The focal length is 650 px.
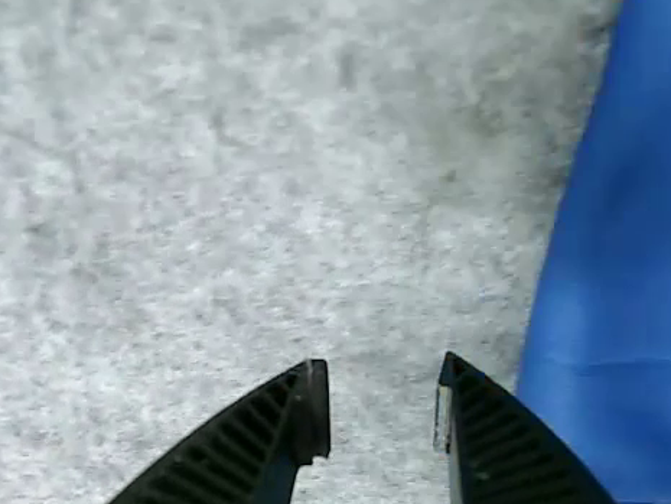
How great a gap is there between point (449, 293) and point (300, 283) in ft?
0.123

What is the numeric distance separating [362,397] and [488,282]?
1.99 inches

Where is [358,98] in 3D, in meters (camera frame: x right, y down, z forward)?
(0.005, -0.032, 0.139)

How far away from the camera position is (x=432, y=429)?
0.190 m

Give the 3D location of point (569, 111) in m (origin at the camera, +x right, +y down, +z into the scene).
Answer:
(0.050, -0.030, 0.139)

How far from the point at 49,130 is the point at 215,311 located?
5.7 cm

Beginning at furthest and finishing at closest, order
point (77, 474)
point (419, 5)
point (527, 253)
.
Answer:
point (77, 474), point (527, 253), point (419, 5)

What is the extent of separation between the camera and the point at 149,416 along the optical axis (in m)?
0.189

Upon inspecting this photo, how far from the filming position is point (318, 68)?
5.35 inches

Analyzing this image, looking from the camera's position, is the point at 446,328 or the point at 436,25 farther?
the point at 446,328

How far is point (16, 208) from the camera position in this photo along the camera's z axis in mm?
155

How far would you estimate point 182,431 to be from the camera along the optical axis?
192 millimetres

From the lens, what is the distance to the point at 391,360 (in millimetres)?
176

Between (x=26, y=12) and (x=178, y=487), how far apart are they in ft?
0.314

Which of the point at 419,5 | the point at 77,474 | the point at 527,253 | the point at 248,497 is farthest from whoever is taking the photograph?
the point at 77,474

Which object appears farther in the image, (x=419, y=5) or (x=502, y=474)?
(x=419, y=5)

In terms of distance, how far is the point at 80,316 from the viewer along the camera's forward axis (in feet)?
0.561

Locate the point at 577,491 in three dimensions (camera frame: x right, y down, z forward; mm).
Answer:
(34, 33, 89)

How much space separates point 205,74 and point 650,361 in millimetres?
126

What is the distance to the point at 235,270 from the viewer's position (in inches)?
6.39

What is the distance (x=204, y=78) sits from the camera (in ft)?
0.451

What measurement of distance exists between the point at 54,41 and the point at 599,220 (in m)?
0.122

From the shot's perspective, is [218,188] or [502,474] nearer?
[502,474]
